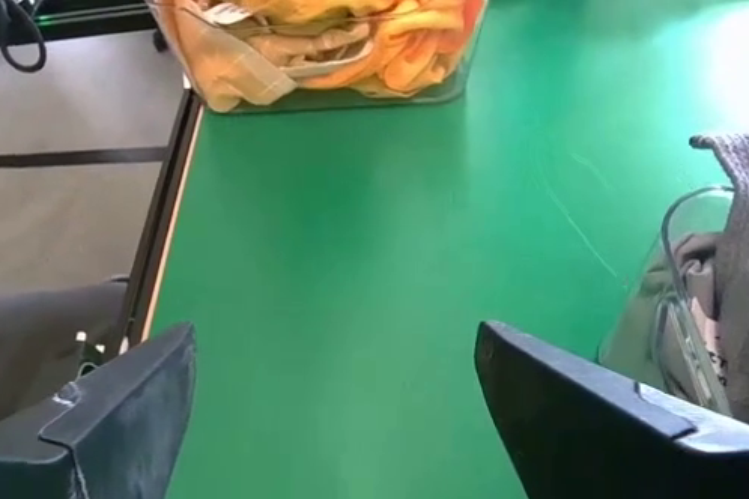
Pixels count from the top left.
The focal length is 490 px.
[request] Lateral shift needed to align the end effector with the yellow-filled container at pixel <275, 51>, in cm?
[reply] left by 3.2
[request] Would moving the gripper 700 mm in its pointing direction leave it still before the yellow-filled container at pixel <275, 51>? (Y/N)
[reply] N
